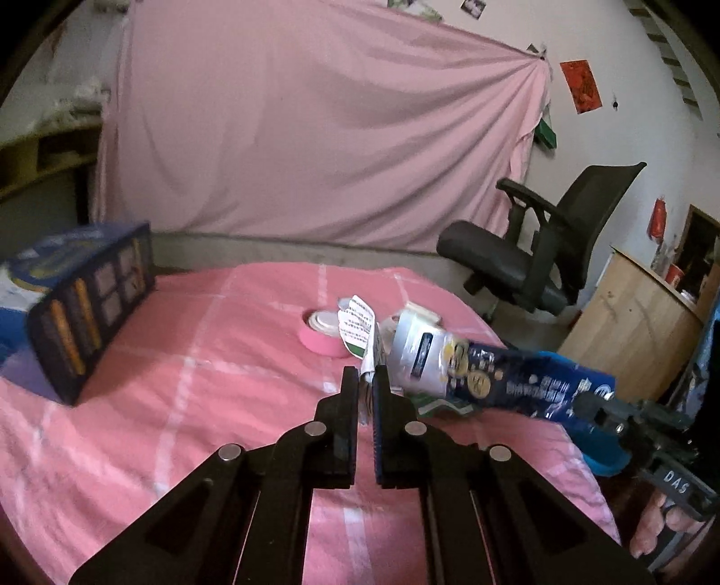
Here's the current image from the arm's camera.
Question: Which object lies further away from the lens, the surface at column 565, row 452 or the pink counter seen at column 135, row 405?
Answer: The surface at column 565, row 452

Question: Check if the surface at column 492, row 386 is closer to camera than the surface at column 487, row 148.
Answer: Yes

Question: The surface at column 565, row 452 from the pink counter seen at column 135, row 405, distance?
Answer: 33 cm

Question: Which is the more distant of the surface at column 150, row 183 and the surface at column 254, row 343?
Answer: The surface at column 150, row 183

